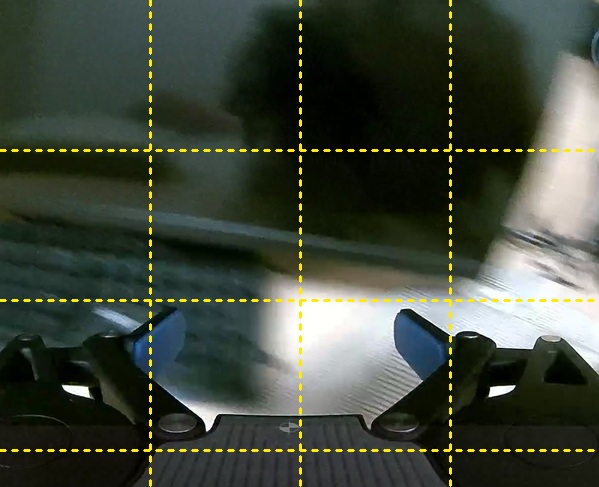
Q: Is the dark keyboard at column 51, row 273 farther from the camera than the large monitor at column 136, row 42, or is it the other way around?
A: the dark keyboard
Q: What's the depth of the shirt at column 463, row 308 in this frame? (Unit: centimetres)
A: 33.8 cm
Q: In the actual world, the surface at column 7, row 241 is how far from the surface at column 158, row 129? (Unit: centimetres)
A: 15.4 cm
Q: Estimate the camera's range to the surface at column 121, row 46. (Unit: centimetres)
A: 18.8 cm
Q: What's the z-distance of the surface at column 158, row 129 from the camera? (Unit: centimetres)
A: 22.2 cm
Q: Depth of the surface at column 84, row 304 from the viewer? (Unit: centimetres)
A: 23.4 cm
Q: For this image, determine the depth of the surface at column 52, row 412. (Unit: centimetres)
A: 5.6 cm
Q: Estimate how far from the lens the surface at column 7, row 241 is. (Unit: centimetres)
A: 23.0 cm
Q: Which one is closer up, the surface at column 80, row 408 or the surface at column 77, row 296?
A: the surface at column 80, row 408
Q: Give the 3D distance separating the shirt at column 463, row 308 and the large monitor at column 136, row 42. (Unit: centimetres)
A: 34.7 cm
